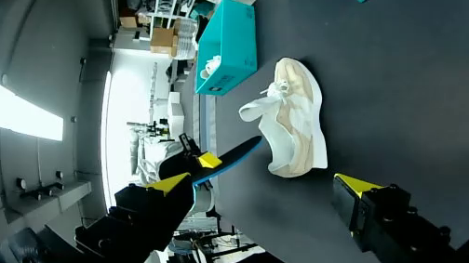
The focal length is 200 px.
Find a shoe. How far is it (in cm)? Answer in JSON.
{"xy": [299, 122], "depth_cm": 38.7}
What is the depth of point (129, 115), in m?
3.95
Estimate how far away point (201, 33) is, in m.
1.66
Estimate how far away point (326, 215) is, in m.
0.38
